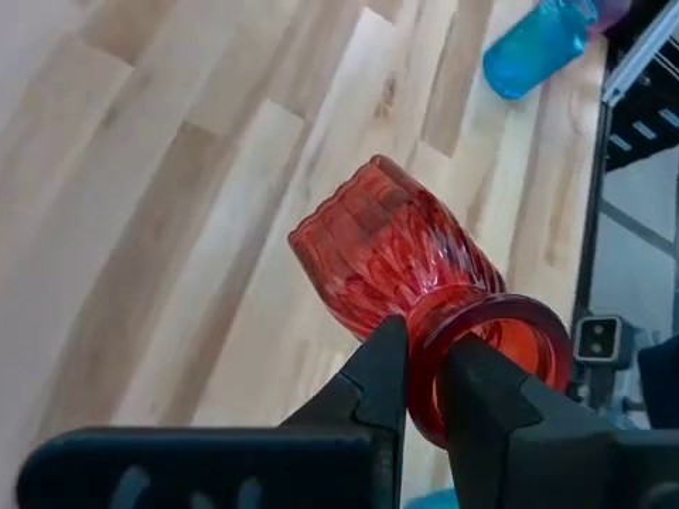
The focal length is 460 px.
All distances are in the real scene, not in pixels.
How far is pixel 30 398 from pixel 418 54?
0.415m

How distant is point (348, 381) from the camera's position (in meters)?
0.073

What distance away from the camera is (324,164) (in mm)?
382

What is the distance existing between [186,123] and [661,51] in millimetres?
647

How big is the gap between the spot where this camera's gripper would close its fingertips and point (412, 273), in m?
0.020

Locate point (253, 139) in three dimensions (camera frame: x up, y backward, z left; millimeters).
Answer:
(89, -362, 65)

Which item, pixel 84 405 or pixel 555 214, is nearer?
pixel 84 405

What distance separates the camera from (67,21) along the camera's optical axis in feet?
1.077

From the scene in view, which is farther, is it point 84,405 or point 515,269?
point 515,269

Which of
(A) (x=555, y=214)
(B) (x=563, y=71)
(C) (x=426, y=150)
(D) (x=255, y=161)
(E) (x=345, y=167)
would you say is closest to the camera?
(D) (x=255, y=161)

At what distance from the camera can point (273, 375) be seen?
0.330 meters

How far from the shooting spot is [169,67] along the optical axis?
0.349m

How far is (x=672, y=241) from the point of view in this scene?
1.926 meters

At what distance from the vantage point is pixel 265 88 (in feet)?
1.230

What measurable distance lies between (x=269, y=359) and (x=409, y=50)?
0.320 metres

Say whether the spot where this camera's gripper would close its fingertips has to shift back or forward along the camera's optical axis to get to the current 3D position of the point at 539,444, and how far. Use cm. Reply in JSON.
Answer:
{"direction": "back", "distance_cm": 5.9}

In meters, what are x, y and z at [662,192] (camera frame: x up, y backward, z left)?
(0.286, -1.977, -1.495)

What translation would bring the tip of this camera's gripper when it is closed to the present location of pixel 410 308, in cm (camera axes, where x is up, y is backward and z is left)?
(0.7, -0.5, 0.3)

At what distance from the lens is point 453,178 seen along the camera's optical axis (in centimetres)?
43.2

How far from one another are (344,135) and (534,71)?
0.708 ft

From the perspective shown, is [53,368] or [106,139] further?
[106,139]

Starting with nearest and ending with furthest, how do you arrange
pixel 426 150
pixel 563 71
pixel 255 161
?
pixel 255 161 → pixel 426 150 → pixel 563 71

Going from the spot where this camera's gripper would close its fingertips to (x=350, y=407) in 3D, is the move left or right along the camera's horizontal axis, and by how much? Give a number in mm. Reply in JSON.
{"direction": "left", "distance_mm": 19}

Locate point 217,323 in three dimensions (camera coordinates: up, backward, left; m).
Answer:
(-0.047, -0.323, 0.083)

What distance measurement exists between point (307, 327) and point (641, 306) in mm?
1884

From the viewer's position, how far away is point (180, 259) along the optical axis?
0.323m

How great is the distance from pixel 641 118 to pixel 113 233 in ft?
2.394
